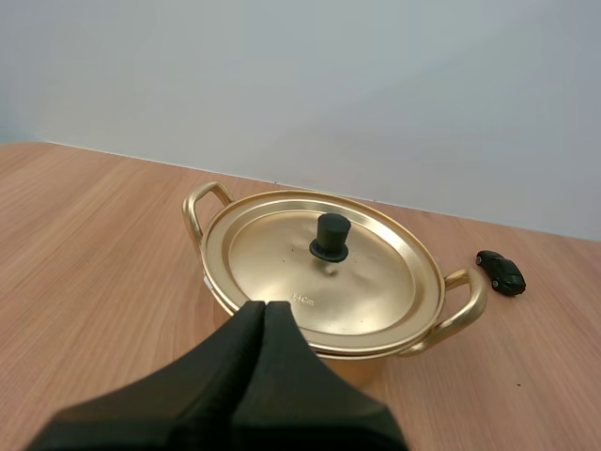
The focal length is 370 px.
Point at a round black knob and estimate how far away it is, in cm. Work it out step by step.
Position in the image: (329, 246)
Edge pixels: (327, 260), (332, 213)
Apparent size = sqrt((332 - 327)**2 + (260 - 213)**2) = 47 px
Physical size ~ 3.2 cm
Depth = focal length * physical size / apparent size = 370 * 3.2 / 47 = 25.2 cm
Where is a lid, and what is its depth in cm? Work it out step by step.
Position in the image: (366, 303)
Edge pixels: (212, 220), (434, 320)
Apparent size = sqrt((434 - 212)**2 + (320 - 220)**2) = 243 px
Physical size ~ 16.4 cm
Depth = focal length * physical size / apparent size = 370 * 16.4 / 243 = 25.0 cm
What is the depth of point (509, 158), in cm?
46.8
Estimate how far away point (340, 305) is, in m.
0.220
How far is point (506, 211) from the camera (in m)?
0.511
